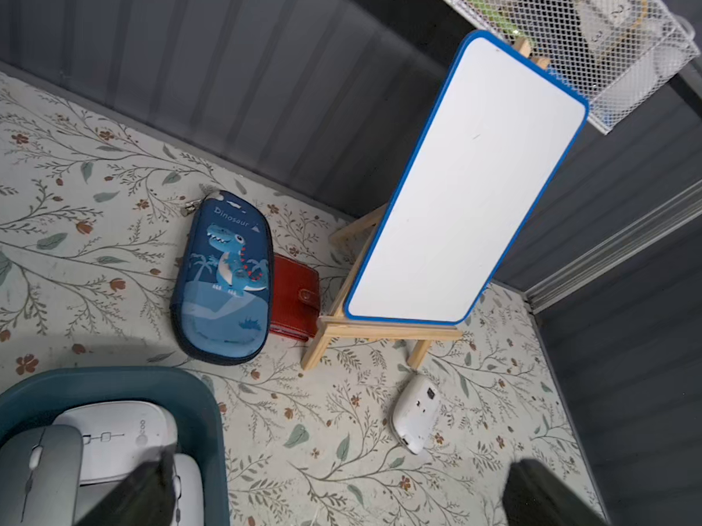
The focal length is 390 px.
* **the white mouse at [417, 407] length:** 9 cm
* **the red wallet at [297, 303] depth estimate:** 51 cm
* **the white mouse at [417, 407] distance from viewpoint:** 50 cm
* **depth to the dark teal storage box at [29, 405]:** 29 cm
